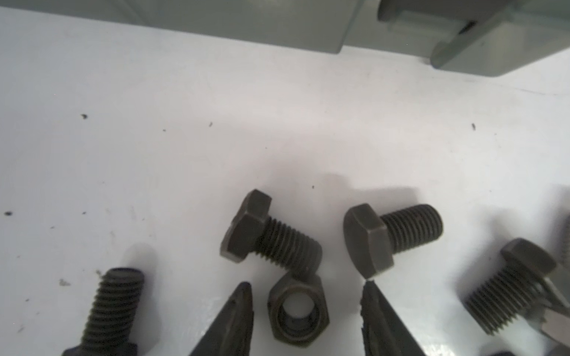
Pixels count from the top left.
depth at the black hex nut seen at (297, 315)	10 cm
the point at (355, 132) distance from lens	10 cm
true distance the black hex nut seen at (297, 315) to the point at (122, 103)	10 cm
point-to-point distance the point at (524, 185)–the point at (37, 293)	20 cm
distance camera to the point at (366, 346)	9 cm
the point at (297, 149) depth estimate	10 cm
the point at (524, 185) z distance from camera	10 cm
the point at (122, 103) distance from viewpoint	10 cm
